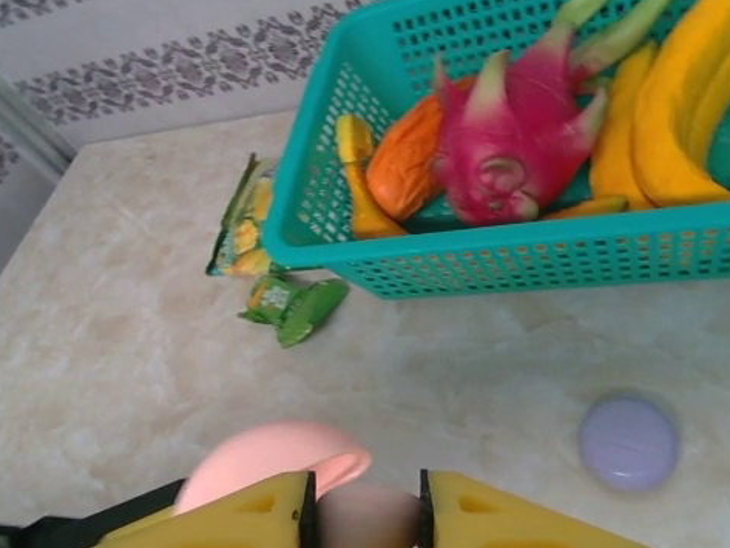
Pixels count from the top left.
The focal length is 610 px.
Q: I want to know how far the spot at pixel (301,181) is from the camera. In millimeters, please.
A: 416 millimetres.
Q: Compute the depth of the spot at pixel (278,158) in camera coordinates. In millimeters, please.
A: 568 millimetres.
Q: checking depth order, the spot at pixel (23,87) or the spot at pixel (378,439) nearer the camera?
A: The spot at pixel (378,439).
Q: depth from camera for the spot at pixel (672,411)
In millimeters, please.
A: 335 millimetres.
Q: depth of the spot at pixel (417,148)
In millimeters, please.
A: 449 millimetres.
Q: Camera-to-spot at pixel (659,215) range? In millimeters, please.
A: 286 millimetres.
